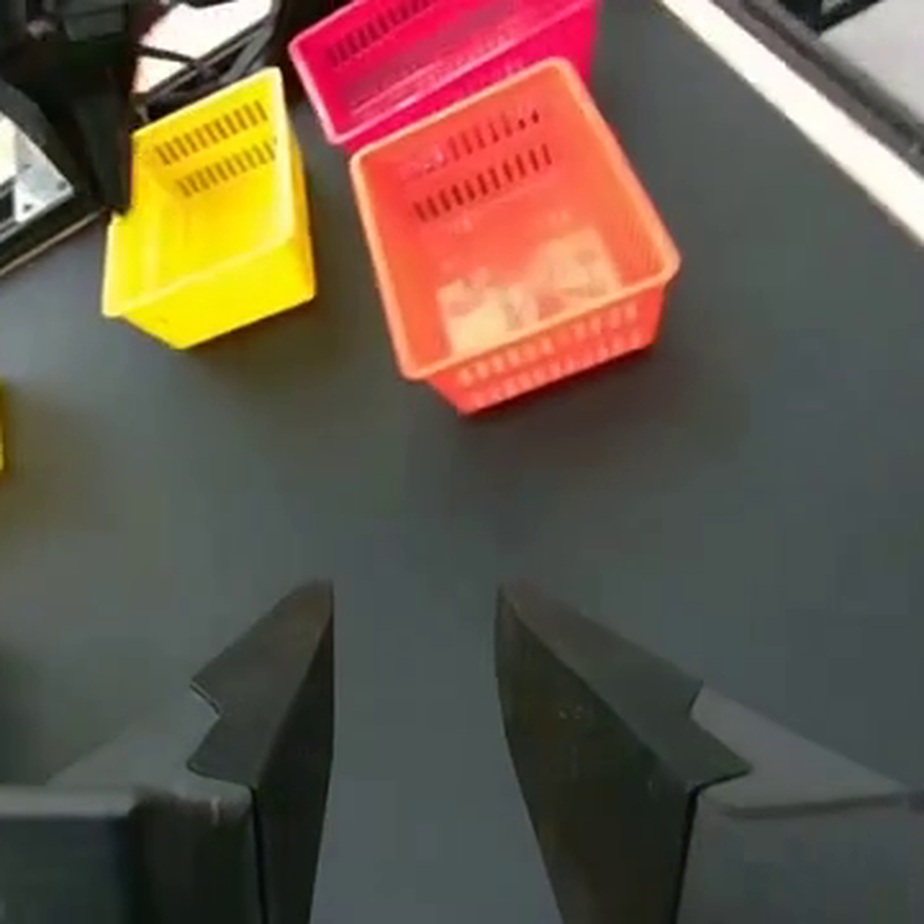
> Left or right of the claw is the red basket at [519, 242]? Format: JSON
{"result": "right"}
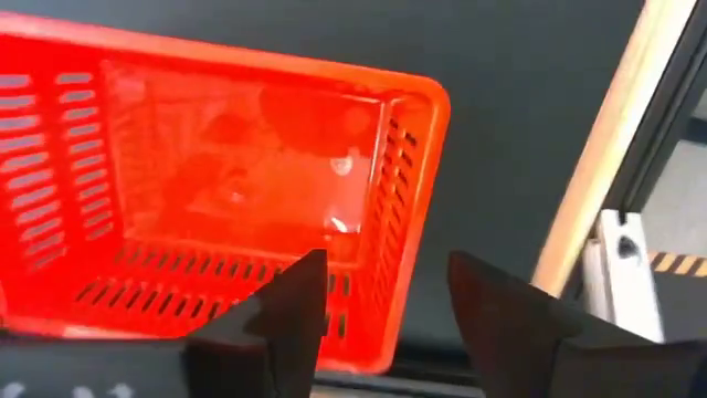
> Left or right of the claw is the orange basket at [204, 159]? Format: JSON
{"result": "left"}
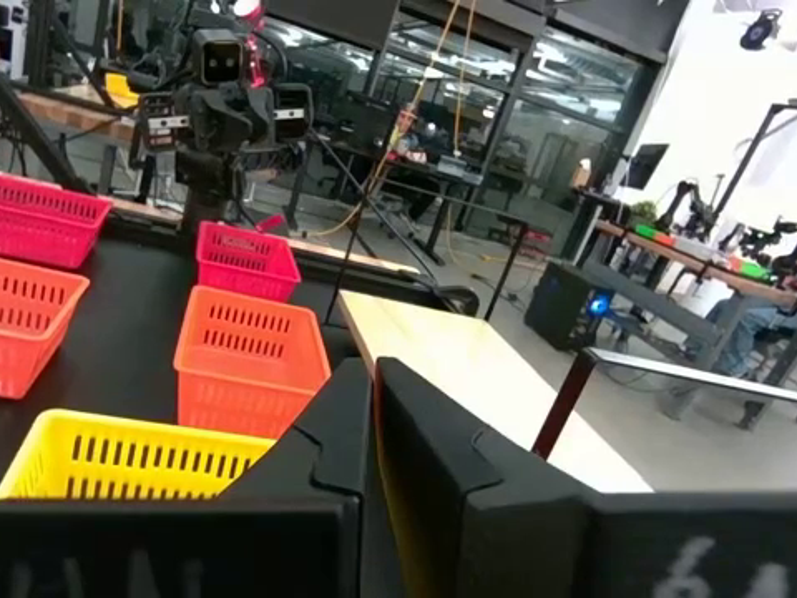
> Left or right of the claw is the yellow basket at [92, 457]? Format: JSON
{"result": "left"}
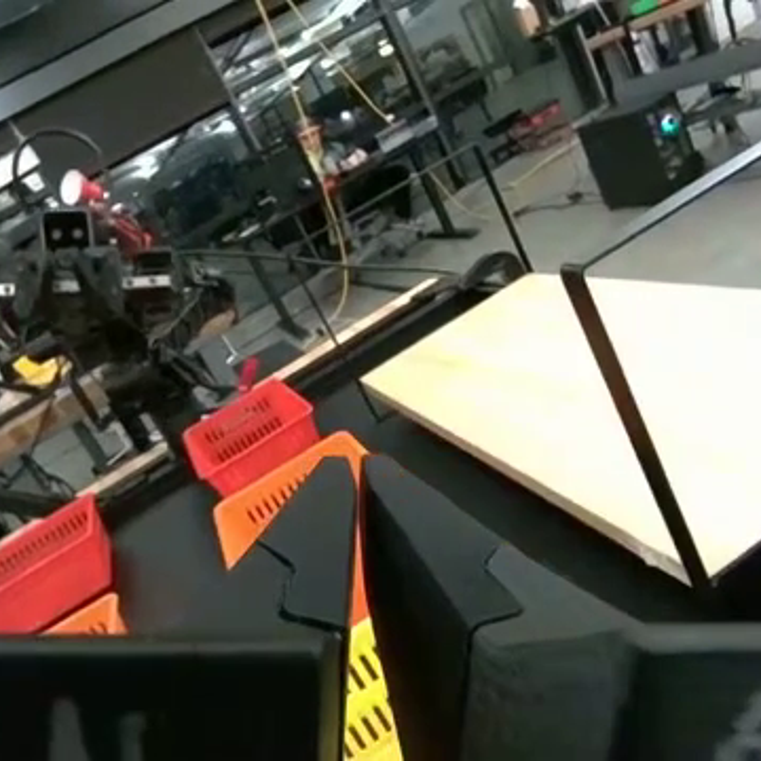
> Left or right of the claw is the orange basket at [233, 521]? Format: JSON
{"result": "left"}
